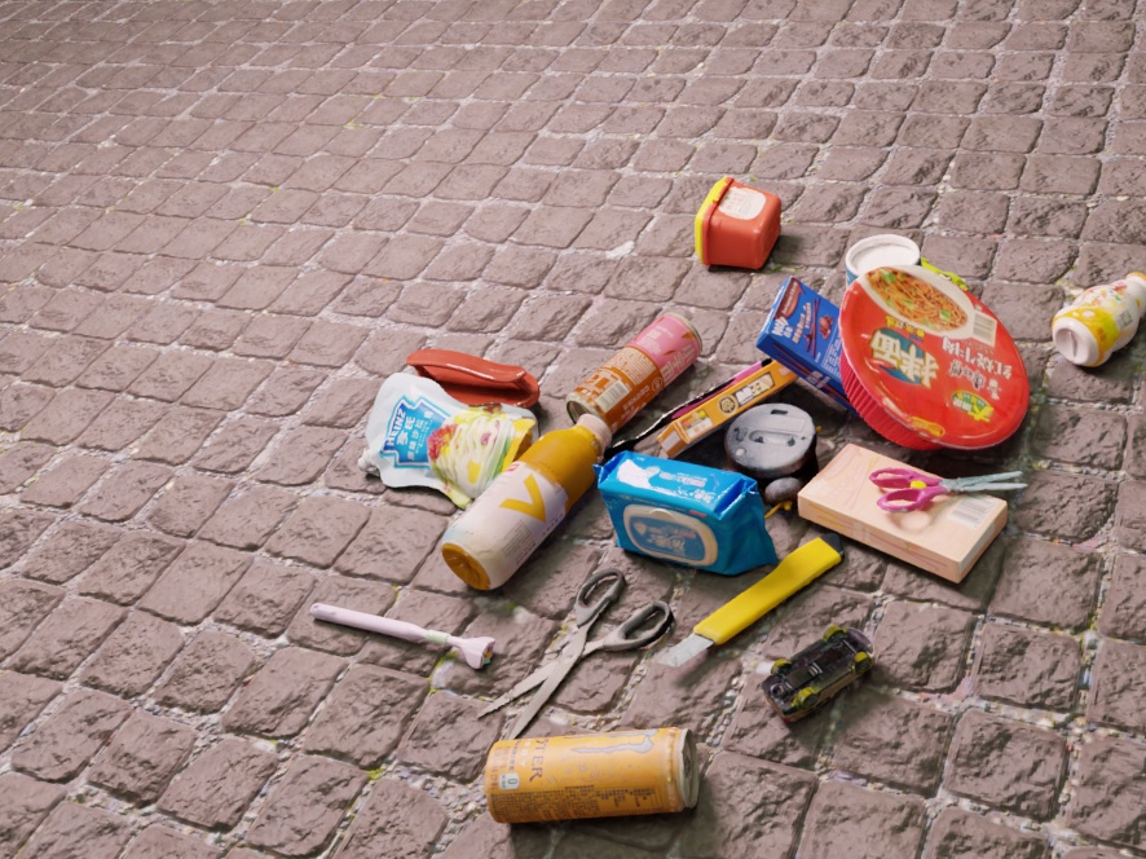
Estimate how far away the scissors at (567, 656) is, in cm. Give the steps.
Opposite edges: (626, 581), (502, 736)
Physical span parallel to the image plane: about 16.2 cm
Span in the image = sqrt((626 - 502)^2 + (736 - 581)^2) = 198 px
Focal length: about 1190 px
Depth = focal length * physical span / span in the image = 1190 * 16.2 / 198 = 97.4 cm
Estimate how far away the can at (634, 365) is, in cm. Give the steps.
Opposite edges: (572, 421), (686, 319)
Physical span parallel to the image plane: about 15.1 cm
Span in the image = sqrt((686 - 572)^2 + (421 - 319)^2) = 153 px
Depth = focal length * physical span / span in the image = 1190 * 15.1 / 153 = 117.4 cm
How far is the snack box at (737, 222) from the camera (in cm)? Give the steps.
Opposite edges: (730, 176), (730, 267)
Physical span parallel to the image plane: about 10.2 cm
Span in the image = 267 - 176 = 91 px
Depth = focal length * physical span / span in the image = 1190 * 10.2 / 91 = 133.4 cm
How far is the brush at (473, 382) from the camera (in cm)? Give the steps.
Opposite edges: (406, 364), (539, 396)
Physical span parallel to the image plane: about 13.8 cm
Span in the image = sqrt((539 - 406)^2 + (396 - 364)^2) = 137 px
Depth = focal length * physical span / span in the image = 1190 * 13.8 / 137 = 119.9 cm
